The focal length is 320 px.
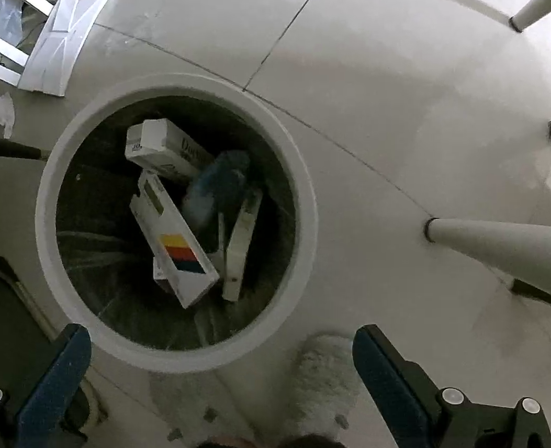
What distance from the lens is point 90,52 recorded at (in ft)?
1.685

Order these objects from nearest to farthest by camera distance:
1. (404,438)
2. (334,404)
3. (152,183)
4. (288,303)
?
(404,438) → (288,303) → (152,183) → (334,404)

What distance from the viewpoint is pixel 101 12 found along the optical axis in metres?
0.494

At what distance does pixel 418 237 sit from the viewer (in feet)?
1.525

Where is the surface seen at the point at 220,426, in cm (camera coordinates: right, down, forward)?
(-8.3, 35.3, 48.0)

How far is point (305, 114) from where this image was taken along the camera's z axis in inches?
17.96

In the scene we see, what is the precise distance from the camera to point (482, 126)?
0.469 meters

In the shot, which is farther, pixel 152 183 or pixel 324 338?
pixel 324 338

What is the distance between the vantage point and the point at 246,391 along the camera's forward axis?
0.478m

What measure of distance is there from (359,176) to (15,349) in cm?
69.4

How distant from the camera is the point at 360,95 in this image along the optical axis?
1.520ft

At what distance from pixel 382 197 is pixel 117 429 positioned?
2.296 feet

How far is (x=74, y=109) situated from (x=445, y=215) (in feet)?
2.323

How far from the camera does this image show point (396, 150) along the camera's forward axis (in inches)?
18.30

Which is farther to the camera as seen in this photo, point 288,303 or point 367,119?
point 367,119

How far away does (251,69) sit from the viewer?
461 millimetres

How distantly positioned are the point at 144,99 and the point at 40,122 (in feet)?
1.663

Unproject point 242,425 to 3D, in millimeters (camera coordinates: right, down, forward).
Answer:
(-45, 349, 482)

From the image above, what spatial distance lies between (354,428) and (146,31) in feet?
2.618

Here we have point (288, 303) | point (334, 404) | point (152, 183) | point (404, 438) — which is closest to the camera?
point (404, 438)

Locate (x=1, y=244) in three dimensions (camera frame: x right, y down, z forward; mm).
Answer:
(-623, 42, 547)

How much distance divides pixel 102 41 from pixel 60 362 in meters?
0.663

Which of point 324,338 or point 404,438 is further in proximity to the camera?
point 324,338
